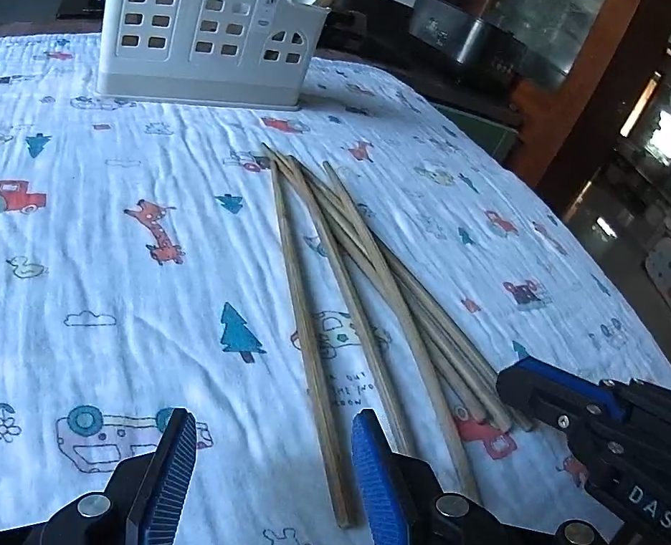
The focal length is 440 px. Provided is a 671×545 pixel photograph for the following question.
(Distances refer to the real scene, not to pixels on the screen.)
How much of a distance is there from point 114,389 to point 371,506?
105 millimetres

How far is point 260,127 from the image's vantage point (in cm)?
35.4

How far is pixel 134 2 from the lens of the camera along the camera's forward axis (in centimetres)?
27.0

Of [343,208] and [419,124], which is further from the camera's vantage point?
[419,124]

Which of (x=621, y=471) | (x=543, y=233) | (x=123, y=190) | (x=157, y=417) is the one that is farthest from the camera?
(x=543, y=233)

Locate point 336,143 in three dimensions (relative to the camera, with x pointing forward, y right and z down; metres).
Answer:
(0.370, 0.003, -0.111)

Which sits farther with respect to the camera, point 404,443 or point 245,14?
point 245,14

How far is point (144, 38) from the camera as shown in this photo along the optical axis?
0.29 metres

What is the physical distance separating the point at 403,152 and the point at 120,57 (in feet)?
0.88

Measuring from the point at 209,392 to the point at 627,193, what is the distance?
19.386 feet

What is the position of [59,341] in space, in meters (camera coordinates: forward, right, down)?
(0.149, -0.109, 0.026)

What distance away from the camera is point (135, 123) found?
0.953 feet

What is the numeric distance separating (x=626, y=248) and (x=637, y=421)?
169.33 inches

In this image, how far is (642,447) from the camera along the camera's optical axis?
12.1cm

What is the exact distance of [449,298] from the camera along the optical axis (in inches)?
10.50

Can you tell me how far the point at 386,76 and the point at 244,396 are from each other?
2.073 ft

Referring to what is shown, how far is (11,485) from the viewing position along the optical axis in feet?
0.33

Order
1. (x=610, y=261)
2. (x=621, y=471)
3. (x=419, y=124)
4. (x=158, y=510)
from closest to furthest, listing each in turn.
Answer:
(x=158, y=510), (x=621, y=471), (x=419, y=124), (x=610, y=261)

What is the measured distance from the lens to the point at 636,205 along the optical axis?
4480 millimetres

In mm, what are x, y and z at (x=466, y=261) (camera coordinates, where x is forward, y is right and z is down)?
(308, 94, -9)

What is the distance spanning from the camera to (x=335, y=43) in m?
0.88

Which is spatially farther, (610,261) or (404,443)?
(610,261)

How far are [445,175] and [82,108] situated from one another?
0.33m
